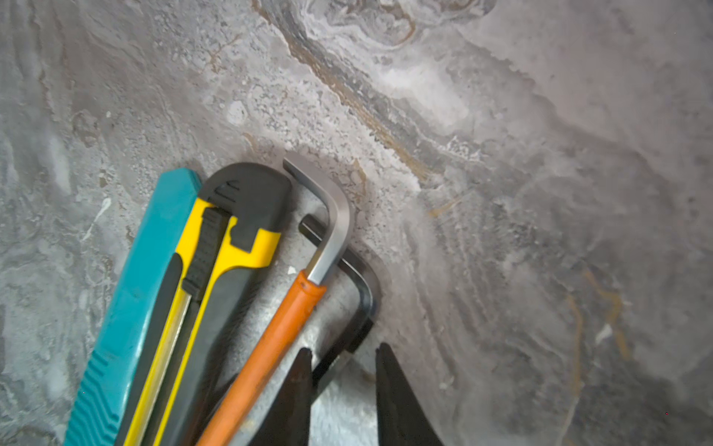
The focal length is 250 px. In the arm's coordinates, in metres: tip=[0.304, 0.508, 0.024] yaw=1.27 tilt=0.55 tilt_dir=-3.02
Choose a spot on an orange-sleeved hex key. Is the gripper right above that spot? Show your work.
Orange-sleeved hex key: at (293, 305)
Going straight down, the gripper lands at: (339, 354)
Error right in the picture ≈ -0.014 m
Error up in the picture ≈ 0.021 m
Picture right, in the arm's axes = (cos(yaw), sin(yaw)) = (cos(1.27), sin(1.27)) = (0.296, 0.955)
Picture up, in the arm's axes = (-sin(yaw), cos(yaw)) = (-0.955, 0.296)
Move = error right × picture right + error up × picture up = -0.014 × (0.296, 0.955) + 0.021 × (-0.955, 0.296) = (-0.024, -0.007) m
Target = tip + move = (0.304, 0.508) + (-0.024, -0.007) = (0.280, 0.501) m
Distance to move = √((-0.024)² + (-0.007)²) = 0.025 m
Lined up (within 0.02 m)? 0.025 ≥ 0.02, so no
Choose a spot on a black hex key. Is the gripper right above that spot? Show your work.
Black hex key: at (358, 285)
Going straight down, the gripper lands at: (339, 354)
Error right in the picture ≈ 0.008 m
Error up in the picture ≈ 0.027 m
Picture right, in the arm's axes = (cos(yaw), sin(yaw)) = (cos(1.27), sin(1.27)) = (0.296, 0.955)
Picture up, in the arm's axes = (-sin(yaw), cos(yaw)) = (-0.955, 0.296)
Move = error right × picture right + error up × picture up = 0.008 × (0.296, 0.955) + 0.027 × (-0.955, 0.296) = (-0.023, 0.016) m
Target = tip + move = (0.304, 0.508) + (-0.023, 0.016) = (0.281, 0.524) m
Distance to move = √((-0.023)² + 0.016²) = 0.028 m
Lined up (within 0.02 m)? 0.028 ≥ 0.02, so no
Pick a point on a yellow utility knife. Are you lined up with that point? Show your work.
Yellow utility knife: at (231, 239)
Going straight down, the gripper lands at: (339, 354)
Error right in the picture ≈ -0.038 m
Error up in the picture ≈ 0.044 m
Picture right, in the arm's axes = (cos(yaw), sin(yaw)) = (cos(1.27), sin(1.27)) = (0.296, 0.955)
Picture up, in the arm's axes = (-sin(yaw), cos(yaw)) = (-0.955, 0.296)
Move = error right × picture right + error up × picture up = -0.038 × (0.296, 0.955) + 0.044 × (-0.955, 0.296) = (-0.053, -0.023) m
Target = tip + move = (0.304, 0.508) + (-0.053, -0.023) = (0.251, 0.485) m
Distance to move = √((-0.053)² + (-0.023)²) = 0.058 m
Lined up (within 0.02 m)? 0.058 ≥ 0.02, so no
